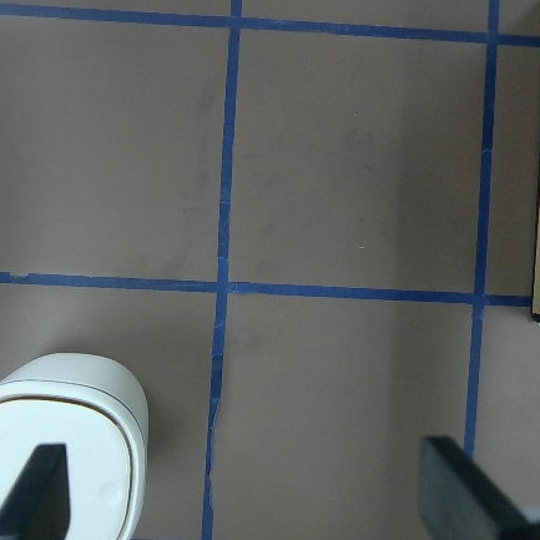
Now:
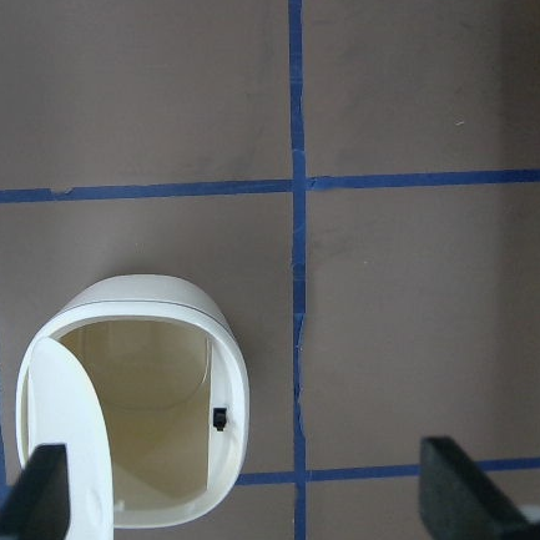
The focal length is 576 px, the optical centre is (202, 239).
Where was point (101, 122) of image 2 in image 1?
[59, 221]
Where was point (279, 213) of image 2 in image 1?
[204, 310]
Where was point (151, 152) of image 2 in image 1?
[99, 250]
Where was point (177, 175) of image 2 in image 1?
[119, 270]
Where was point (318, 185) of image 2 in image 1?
[238, 289]
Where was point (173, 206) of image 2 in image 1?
[114, 296]
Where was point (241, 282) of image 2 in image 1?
[166, 367]
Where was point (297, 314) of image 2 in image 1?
[213, 399]
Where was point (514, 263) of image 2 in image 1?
[404, 370]
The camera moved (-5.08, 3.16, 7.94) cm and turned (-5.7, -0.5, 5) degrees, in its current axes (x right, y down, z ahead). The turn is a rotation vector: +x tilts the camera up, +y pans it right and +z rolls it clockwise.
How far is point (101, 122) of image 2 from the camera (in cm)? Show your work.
Same point in image 1: (59, 221)
Lens distortion: small
Corrected for the turn = (59, 221) rotated by (5.7, 0.5, -5) degrees = (60, 176)
Shift in y = 176 - 122 = 54 px
Pixels from centre = 176 - 239 = -63 px
Depth = (focal length * move down - pixels from centre * move ahead) / shift = (576 * 3.16 - (-63) * 7.94) / 54 = (1820.16 - (-500.22)) / 54 = 2320.38 / 54 = 43.0 cm
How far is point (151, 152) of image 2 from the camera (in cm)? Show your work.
Same point in image 1: (99, 250)
Lens distortion: small
Corrected for the turn = (99, 250) rotated by (5.7, 0.5, -5) degrees = (103, 201)
Shift in y = 201 - 152 = 49 px
Pixels from centre = 201 - 239 = -38 px
Depth = (focal length * move down - pixels from centre * move ahead) / shift = (576 * 3.16 - (-38) * 7.94) / 49 = (1820.16 - (-301.72)) / 49 = 2121.88 / 49 = 43.3 cm
